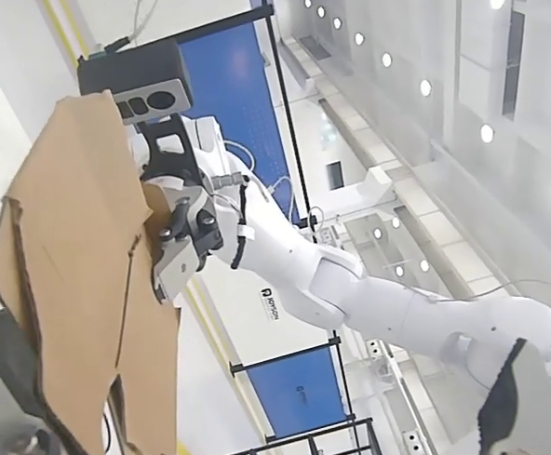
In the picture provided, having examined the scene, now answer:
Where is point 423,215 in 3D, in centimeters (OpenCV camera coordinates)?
(202.3, -16.3, 619.6)

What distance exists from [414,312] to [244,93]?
107.51 inches

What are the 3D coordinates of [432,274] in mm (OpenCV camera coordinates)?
(2147, 636, 6065)

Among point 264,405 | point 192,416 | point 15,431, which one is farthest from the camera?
point 264,405

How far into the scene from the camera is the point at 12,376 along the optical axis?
9.1 cm

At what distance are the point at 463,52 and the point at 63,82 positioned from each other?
4426 millimetres

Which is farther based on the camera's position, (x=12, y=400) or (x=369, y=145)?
(x=369, y=145)

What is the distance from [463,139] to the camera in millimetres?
5662

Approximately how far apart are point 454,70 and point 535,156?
1.471 metres

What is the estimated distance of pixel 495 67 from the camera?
490.9 cm

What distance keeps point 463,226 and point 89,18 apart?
479.9 centimetres

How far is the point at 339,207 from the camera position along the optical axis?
6.672 metres

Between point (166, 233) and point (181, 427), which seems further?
point (181, 427)

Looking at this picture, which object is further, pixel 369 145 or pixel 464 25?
pixel 369 145

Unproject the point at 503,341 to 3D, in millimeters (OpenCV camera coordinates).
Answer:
(287, 140, 536)

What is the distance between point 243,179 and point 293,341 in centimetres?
408.7

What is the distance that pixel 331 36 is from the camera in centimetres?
772.2

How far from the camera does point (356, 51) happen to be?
7.233 m

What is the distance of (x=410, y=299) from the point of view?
582mm

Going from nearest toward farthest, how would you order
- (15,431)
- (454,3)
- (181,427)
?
(15,431) < (181,427) < (454,3)

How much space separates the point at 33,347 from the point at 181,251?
0.180 meters

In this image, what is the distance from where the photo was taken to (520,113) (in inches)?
185.81

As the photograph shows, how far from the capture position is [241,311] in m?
4.110
